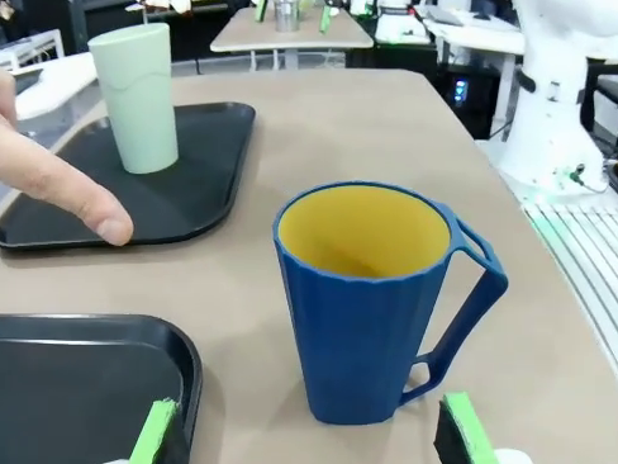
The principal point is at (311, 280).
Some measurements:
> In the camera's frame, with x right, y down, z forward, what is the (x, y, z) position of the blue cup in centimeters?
(2.9, -1.7, 23.6)
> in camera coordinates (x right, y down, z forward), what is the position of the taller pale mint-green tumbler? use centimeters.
(-17.5, -22.3, 39.0)
